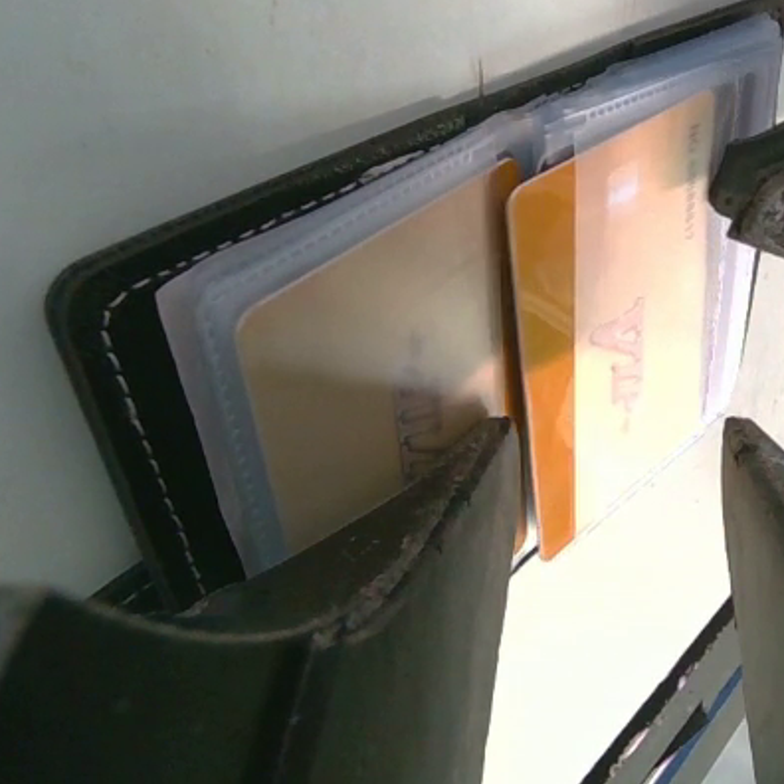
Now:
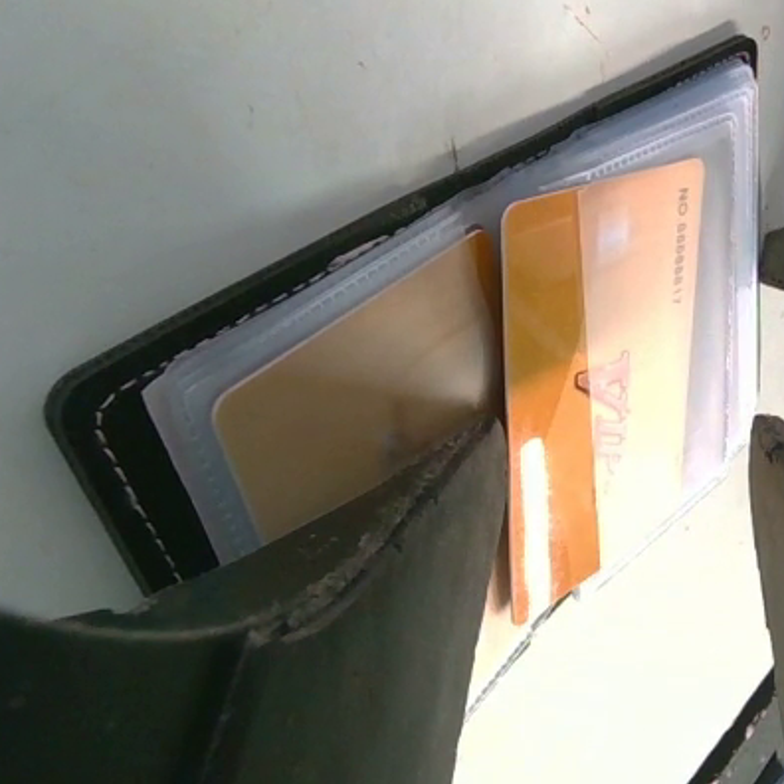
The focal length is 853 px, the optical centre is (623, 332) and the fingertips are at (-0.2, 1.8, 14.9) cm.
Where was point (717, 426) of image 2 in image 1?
[702, 383]
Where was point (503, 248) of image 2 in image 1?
[531, 180]
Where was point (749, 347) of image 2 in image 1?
[741, 308]
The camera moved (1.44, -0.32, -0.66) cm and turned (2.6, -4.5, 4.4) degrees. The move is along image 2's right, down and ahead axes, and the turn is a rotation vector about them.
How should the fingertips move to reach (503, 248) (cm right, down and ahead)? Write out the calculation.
Match in image 1: (531, 180)
Lens distortion: small
With the camera's turn undone = (531, 180) rotated by (-2.6, 4.5, -4.4) degrees = (589, 225)
Parallax in x = 589 - 503 = 86 px
Pixels from centre = 589 - 623 = -34 px
Depth = (focal length · move right - pixels from centre · move ahead) / parallax = (853 · 1.44 - (-34) · (-0.66)) / 86 = (1228.32 - 22.44) / 86 = 1205.88 / 86 = 14.0 cm
Right of the camera = (x - centre x) · depth / focal length = (503 - 623) · 14.0 / 853 = -2.0 cm
Down from the camera = (y - centre y) · depth / focal length = (248 - 332) · 14.0 / 853 = -1.4 cm
From the fingertips = (right, down, depth) - fingertips = (-2.0, -1.4, 14.0) - (-0.2, 1.8, 14.9) = (-1.8, -3.2, -0.9) cm
Would closing now pinch that exact spot? no
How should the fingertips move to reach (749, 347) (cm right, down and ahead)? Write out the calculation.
Match in image 1: (741, 308)
Lens distortion: small
With the camera's turn undone = (741, 308) rotated by (-2.6, 4.5, -4.4) degrees = (809, 335)
Parallax in x = 809 - 749 = 60 px
Pixels from centre = 809 - 623 = 186 px
Depth = (focal length · move right - pixels from centre · move ahead) / parallax = (853 · 1.44 - 186 · (-0.66)) / 60 = (1228.32 - (-122.76)) / 60 = 1351.08 / 60 = 22.5 cm
Right of the camera = (x - centre x) · depth / focal length = (749 - 623) · 22.5 / 853 = 3.3 cm
Down from the camera = (y - centre y) · depth / focal length = (347 - 332) · 22.5 / 853 = 0.4 cm
From the fingertips = (right, down, depth) - fingertips = (3.3, 0.4, 22.5) - (-0.2, 1.8, 14.9) = (3.5, -1.4, 7.6) cm
Would closing now pinch that exact spot? no
